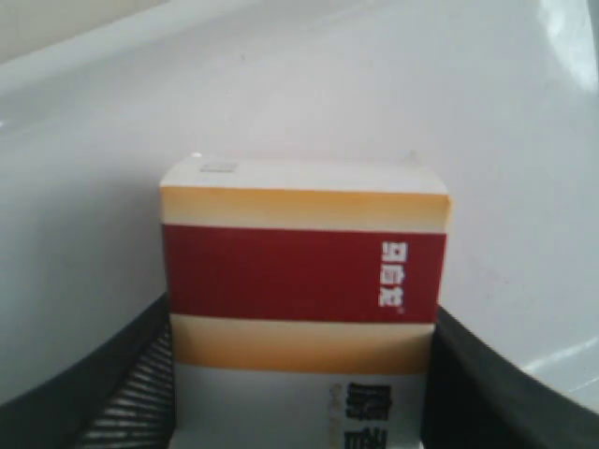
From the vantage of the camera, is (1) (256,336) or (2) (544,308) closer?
(1) (256,336)

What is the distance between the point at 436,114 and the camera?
14.4 centimetres

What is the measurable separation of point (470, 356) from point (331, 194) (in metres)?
0.040

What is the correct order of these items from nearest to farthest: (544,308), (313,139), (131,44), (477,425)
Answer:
(477,425) → (131,44) → (313,139) → (544,308)

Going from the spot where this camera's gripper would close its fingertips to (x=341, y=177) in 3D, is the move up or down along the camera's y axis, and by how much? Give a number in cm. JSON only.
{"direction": "up", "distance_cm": 3.8}

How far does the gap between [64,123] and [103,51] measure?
2.3 cm

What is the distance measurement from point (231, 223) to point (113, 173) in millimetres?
54

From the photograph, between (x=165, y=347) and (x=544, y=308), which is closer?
(x=165, y=347)

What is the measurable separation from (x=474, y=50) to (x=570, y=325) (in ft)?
0.356

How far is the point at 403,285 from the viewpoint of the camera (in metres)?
0.098

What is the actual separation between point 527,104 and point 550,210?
3.8cm

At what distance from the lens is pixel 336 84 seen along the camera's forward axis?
13.6 centimetres

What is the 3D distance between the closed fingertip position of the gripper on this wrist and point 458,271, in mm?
67

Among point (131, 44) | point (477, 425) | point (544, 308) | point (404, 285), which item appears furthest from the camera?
point (544, 308)

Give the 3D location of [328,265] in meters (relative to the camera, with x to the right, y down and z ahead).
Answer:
(0.007, 0.013, 0.096)

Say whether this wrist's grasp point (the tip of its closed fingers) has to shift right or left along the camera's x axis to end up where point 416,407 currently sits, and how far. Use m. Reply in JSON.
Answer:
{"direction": "right", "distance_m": 0.025}

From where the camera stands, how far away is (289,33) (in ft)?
0.427

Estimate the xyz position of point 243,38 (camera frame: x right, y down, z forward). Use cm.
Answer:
(-1.5, -4.6, 12.8)

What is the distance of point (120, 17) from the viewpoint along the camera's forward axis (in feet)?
0.401

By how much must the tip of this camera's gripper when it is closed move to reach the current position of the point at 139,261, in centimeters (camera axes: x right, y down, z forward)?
(-4.9, -1.5, 1.8)

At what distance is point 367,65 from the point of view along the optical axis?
0.137 m

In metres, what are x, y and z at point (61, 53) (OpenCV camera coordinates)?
(-0.058, -0.037, 0.115)

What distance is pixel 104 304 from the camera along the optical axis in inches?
5.45

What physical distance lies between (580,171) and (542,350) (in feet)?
0.221

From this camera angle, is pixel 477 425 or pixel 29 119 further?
pixel 29 119

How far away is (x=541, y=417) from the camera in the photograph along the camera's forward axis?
0.067 meters

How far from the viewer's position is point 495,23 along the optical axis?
141 millimetres
